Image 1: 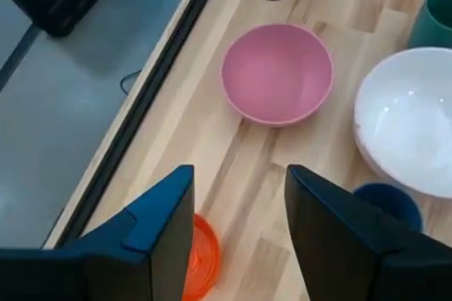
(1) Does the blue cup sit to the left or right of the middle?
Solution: Right
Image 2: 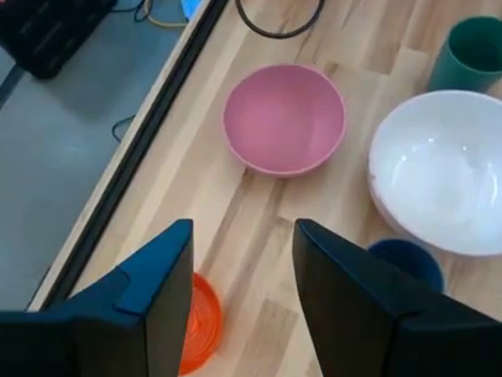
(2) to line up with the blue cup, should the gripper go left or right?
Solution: Right
